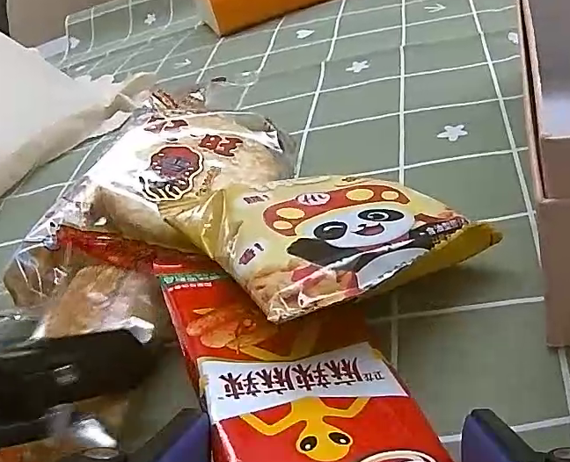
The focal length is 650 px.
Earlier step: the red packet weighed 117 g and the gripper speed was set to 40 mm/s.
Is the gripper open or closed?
The gripper is open.
farther from camera: the spot at (x=257, y=53) or the panda cartoon at (x=336, y=245)?
spot at (x=257, y=53)
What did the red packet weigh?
The red packet weighed 117 g.
How far is the green checked tabletop at (x=413, y=43) away from the panda cartoon at (x=336, y=245)? In inches, please.
10.0
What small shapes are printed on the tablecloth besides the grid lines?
Stars
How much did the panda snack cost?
Can't tell from the photo.
what depth is the green checked tabletop at (x=413, y=43) at
In inches, please.
16.0
